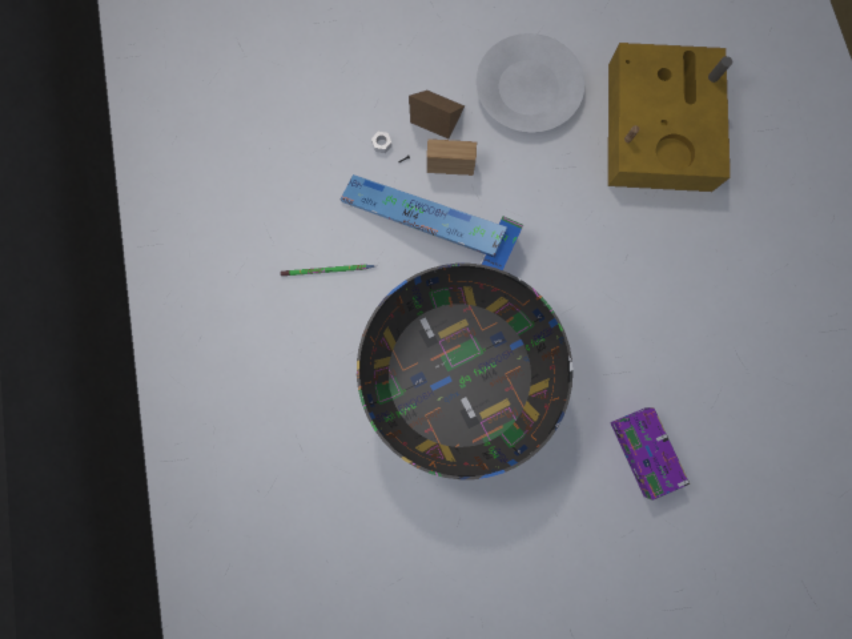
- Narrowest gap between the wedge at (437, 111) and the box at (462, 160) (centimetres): 2.8
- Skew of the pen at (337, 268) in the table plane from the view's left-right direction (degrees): 5
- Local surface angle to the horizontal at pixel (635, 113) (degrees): 0
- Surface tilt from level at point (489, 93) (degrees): 21
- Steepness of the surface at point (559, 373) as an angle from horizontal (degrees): 81
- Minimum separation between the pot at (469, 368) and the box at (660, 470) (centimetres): 9.5
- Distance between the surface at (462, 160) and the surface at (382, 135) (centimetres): 13.1
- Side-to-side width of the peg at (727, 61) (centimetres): 1.5
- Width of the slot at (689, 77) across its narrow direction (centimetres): 1.7
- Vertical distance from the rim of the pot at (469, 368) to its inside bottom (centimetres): 10.5
